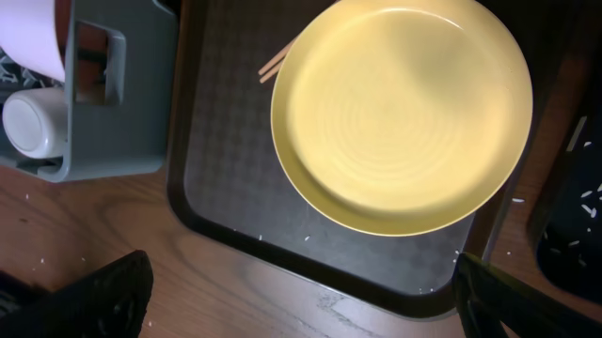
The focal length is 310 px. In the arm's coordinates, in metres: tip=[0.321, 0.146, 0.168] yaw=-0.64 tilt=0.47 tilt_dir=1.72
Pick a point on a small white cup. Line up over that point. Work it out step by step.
Small white cup: at (34, 112)
Where the gripper would land: (369, 189)
Gap right in the image ≈ -0.250 m
Gap up in the image ≈ 0.062 m
Image right, in the arm's axes = (cos(yaw), sin(yaw)) = (cos(-0.64), sin(-0.64)) = (0.802, -0.597)
Image up, in the arm's axes = (-sin(yaw), cos(yaw)) = (0.597, 0.802)
Move = gap right × image right + gap up × image up = -0.250 × (0.802, -0.597) + 0.062 × (0.597, 0.802) = (-0.163, 0.199) m
Goal = tip + move = (0.321, 0.146) + (-0.163, 0.199) = (0.158, 0.345) m
Distance to move = √((-0.163)² + 0.199²) = 0.257 m
Lined up to begin with (within 0.02 m)? 0.257 ≥ 0.02, so no
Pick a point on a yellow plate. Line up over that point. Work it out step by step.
Yellow plate: at (402, 101)
Where the gripper would land: (369, 189)
Gap right in the image ≈ 0.023 m
Gap up in the image ≈ 0.071 m
Image right, in the arm's axes = (cos(yaw), sin(yaw)) = (cos(-0.64), sin(-0.64)) = (0.802, -0.597)
Image up, in the arm's axes = (-sin(yaw), cos(yaw)) = (0.597, 0.802)
Move = gap right × image right + gap up × image up = 0.023 × (0.802, -0.597) + 0.071 × (0.597, 0.802) = (0.061, 0.043) m
Goal = tip + move = (0.321, 0.146) + (0.061, 0.043) = (0.382, 0.189) m
Distance to move = √(0.061² + 0.043²) = 0.075 m
Lined up to begin with (within 0.02 m)? 0.075 ≥ 0.02, so no
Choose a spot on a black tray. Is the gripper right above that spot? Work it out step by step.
Black tray: at (237, 202)
Where the gripper would land: (369, 189)
Gap right in the image ≈ -0.130 m
Gap up in the image ≈ -0.022 m
Image right, in the arm's axes = (cos(yaw), sin(yaw)) = (cos(-0.64), sin(-0.64)) = (0.802, -0.597)
Image up, in the arm's axes = (-sin(yaw), cos(yaw)) = (0.597, 0.802)
Move = gap right × image right + gap up × image up = -0.130 × (0.802, -0.597) + (-0.022) × (0.597, 0.802) = (-0.117, 0.060) m
Goal = tip + move = (0.321, 0.146) + (-0.117, 0.060) = (0.204, 0.206) m
Distance to move = √((-0.117)² + 0.060²) = 0.131 m
Lined up (within 0.02 m)? 0.131 ≥ 0.02, so no
